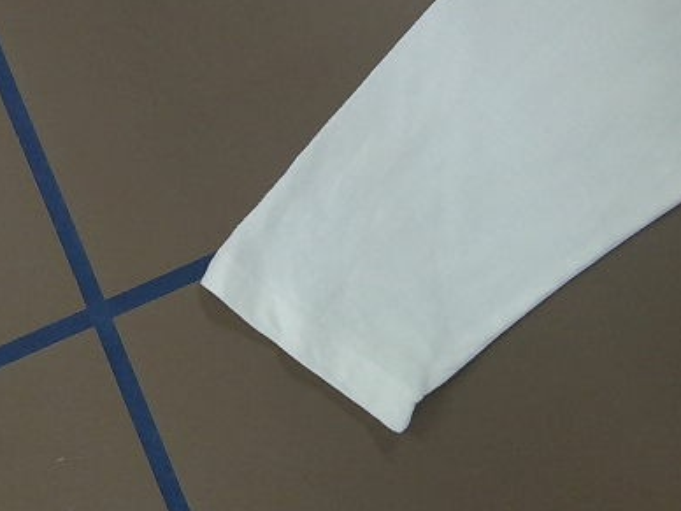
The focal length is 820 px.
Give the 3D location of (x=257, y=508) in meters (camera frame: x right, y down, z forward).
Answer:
(-0.041, 0.125, 0.405)

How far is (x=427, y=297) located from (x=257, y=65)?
5.90 inches

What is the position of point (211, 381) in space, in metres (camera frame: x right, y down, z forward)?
(-0.065, 0.064, 0.410)

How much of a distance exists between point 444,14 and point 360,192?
0.345ft

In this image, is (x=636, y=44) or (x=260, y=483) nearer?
(x=260, y=483)

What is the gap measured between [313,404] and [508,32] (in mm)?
218

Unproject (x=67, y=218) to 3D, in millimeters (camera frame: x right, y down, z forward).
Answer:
(-142, -19, 415)

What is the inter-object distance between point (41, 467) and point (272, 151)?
7.83 inches

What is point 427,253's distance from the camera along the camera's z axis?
42.1 centimetres

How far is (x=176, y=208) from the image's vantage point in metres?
0.42

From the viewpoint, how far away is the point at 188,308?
413 millimetres

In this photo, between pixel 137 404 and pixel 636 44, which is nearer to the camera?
pixel 137 404

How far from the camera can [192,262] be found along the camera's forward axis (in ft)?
1.36

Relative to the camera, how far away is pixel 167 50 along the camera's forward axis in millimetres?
426

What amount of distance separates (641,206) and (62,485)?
0.32 metres

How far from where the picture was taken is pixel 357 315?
1.361ft

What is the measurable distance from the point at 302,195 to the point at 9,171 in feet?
0.51

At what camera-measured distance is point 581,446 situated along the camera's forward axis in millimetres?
415

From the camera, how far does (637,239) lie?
0.43m

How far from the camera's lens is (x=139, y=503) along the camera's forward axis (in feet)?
1.32
